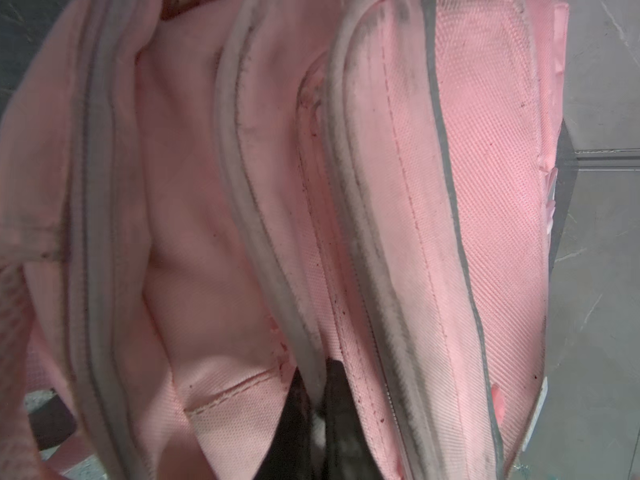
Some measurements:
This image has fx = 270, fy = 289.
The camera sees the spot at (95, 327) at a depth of 0.076 meters.
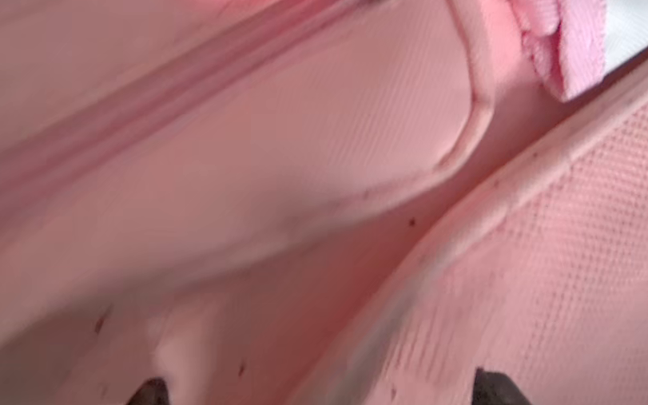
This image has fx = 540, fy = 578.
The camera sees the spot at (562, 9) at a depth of 0.126 meters.
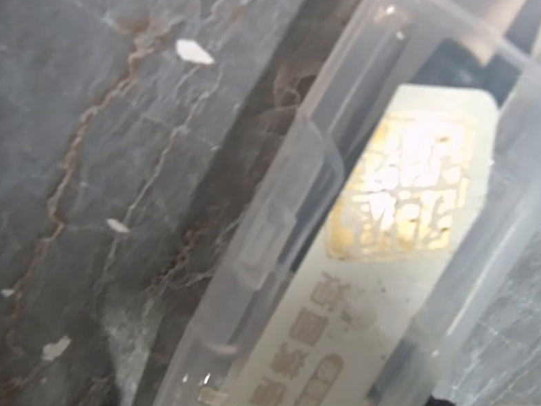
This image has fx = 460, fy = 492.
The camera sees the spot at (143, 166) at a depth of 0.079 meters.
